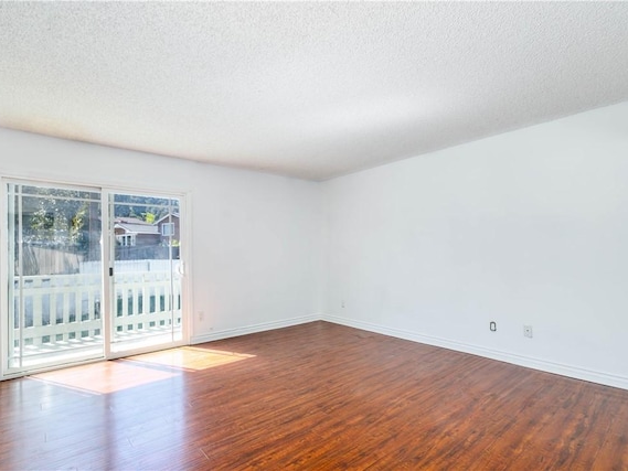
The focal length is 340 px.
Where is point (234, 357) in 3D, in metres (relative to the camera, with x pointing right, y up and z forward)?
(-0.91, -1.41, 3.90)

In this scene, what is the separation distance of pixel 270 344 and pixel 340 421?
84.3 inches

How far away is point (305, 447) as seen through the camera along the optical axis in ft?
6.95

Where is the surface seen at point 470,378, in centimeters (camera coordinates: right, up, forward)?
(149, -136, 311)

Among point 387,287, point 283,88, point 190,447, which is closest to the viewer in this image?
point 190,447

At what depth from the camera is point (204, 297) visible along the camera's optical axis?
183 inches

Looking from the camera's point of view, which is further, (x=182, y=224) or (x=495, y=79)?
(x=182, y=224)

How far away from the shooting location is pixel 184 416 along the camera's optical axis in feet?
8.39

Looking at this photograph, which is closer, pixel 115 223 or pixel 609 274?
pixel 609 274

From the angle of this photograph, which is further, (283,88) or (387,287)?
(387,287)

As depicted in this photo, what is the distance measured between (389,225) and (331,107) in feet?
7.73

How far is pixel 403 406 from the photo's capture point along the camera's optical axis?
2.61 m

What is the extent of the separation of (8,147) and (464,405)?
4.78 meters

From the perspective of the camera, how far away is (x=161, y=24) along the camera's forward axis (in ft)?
5.96

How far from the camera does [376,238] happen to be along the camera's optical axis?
5006 mm

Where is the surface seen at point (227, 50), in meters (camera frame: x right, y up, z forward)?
(-0.51, 1.11, 2.04)

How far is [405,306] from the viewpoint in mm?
4560

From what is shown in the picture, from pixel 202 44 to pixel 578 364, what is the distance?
402 centimetres

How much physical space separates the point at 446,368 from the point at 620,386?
1.43 m

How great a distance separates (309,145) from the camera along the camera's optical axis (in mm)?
3917

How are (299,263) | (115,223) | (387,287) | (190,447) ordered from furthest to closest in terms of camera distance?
(299,263) > (387,287) > (115,223) > (190,447)

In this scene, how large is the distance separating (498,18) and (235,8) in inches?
53.9

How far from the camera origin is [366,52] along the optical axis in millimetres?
2057
